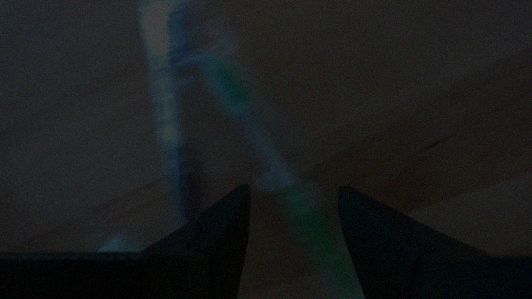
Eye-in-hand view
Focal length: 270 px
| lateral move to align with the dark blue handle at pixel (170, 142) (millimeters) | left: 55 |
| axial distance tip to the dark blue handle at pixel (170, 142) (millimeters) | 22 |
